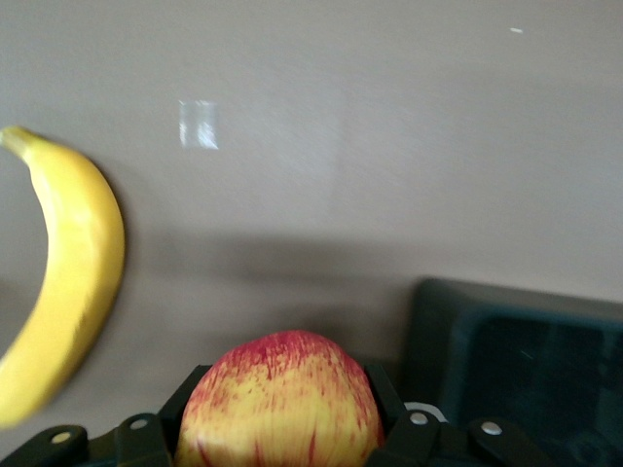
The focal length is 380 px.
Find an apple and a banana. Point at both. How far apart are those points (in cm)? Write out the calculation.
Apple: at (284, 401), depth ≈ 10.9 cm
Banana: at (65, 320), depth ≈ 22.1 cm
Offset in the image plane ≈ 13.8 cm
Depth offset = 22.1 - 10.9 = 11.2 cm
Distance = √(offset in the image plane² + depth offset²) = √(13.8² + 11.2²) = 17.8 cm
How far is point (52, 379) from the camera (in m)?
0.229
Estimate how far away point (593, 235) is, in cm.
25.8
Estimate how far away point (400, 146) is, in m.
0.248
